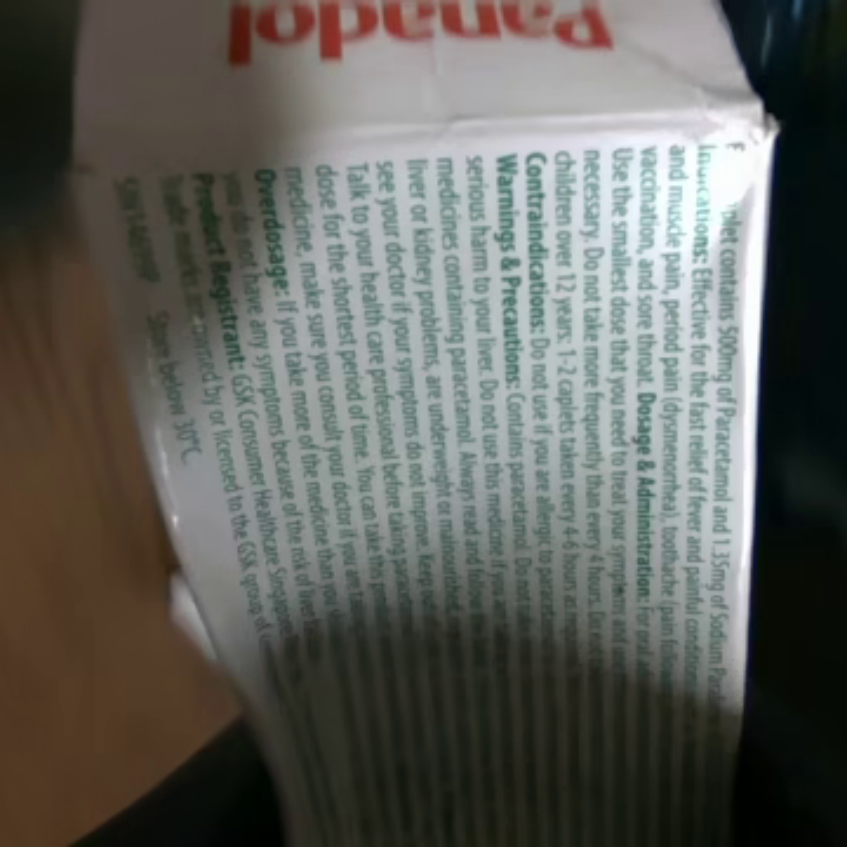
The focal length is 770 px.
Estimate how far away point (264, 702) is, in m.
0.07
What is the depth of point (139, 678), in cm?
53.4
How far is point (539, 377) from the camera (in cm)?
6.1
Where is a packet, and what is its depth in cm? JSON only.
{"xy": [422, 196], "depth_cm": 5.6}
